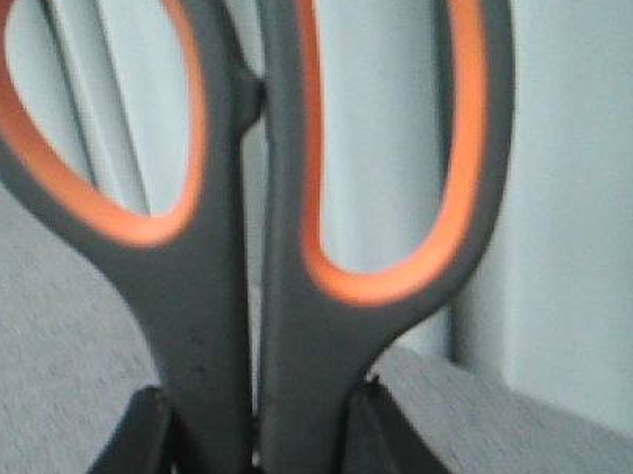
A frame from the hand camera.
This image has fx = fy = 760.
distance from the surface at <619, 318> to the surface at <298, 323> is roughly 379mm
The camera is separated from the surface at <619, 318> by 439mm.
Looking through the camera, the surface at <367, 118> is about 451mm away.
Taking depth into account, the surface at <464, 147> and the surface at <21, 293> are 571mm apart.
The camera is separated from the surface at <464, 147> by 99mm.
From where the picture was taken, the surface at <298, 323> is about 102mm away.
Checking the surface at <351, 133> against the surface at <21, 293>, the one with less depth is the surface at <351, 133>.
